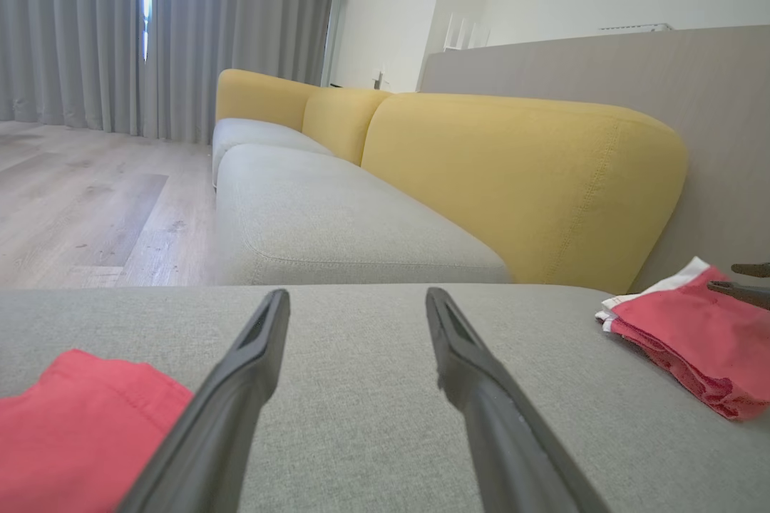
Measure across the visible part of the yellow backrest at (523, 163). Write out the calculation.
Real span: about 41.5 cm
Edge pixels: (511, 272), (531, 99)
Apparent span = sqrt((531 - 511)^2 + (272 - 99)^2) = 174 px
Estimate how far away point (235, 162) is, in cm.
109.2
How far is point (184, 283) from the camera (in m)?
1.020
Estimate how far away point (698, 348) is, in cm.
32.6
